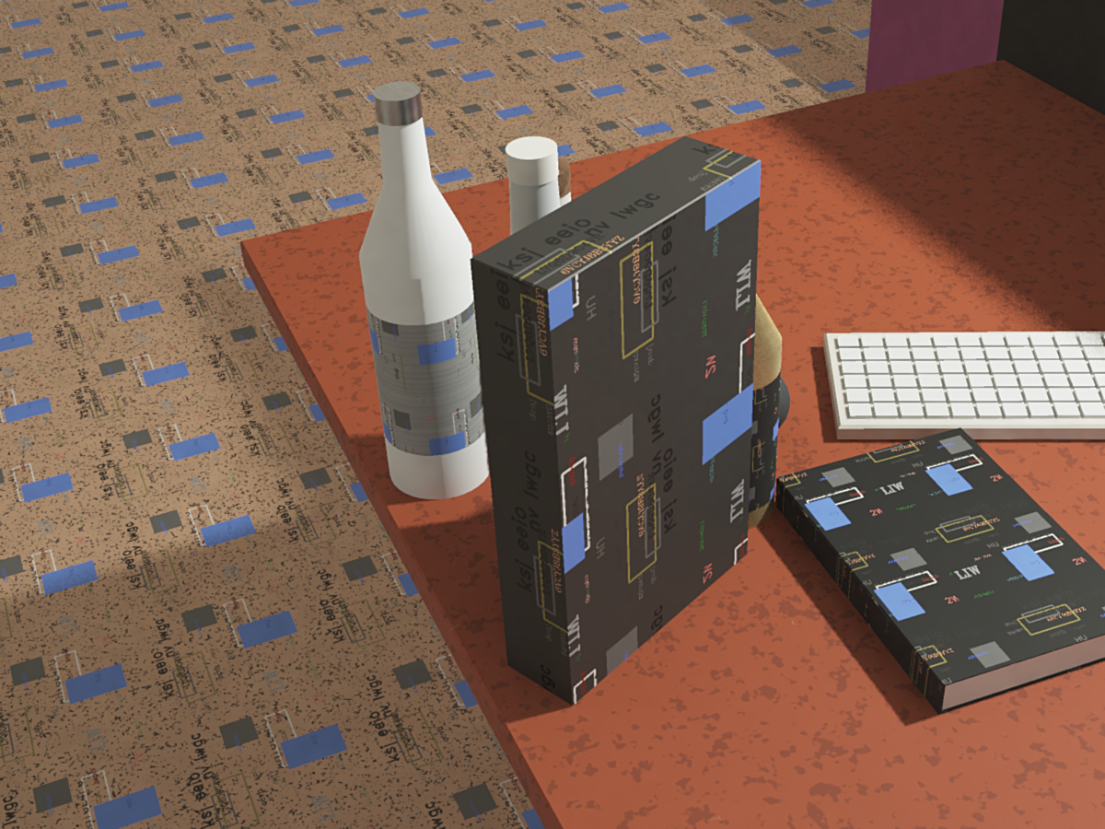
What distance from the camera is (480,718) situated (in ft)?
6.238

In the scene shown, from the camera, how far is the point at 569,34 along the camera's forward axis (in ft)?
12.256

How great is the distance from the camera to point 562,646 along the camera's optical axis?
0.901m

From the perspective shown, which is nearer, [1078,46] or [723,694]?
[723,694]

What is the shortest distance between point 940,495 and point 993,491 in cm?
3.6

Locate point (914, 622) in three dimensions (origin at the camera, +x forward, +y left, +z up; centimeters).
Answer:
(93.5, -22.5, -12.9)

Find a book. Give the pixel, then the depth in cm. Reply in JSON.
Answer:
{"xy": [951, 566], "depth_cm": 97.5}

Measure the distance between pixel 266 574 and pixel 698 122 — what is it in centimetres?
160.9

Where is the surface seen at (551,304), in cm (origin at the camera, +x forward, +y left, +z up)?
(75.8, 0.1, 5.5)

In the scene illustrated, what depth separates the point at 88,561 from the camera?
2.188 metres

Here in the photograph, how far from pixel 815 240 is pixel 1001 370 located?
0.880 ft

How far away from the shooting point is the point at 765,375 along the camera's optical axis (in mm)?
983

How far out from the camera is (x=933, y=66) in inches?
115.39

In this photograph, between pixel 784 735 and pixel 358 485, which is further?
pixel 358 485

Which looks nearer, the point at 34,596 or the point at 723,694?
the point at 723,694

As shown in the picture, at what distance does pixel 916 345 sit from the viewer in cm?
119.9

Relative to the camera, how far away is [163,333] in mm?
2687

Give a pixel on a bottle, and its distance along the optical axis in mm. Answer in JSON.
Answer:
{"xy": [422, 315], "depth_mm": 1006}

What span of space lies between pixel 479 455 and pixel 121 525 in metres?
1.306
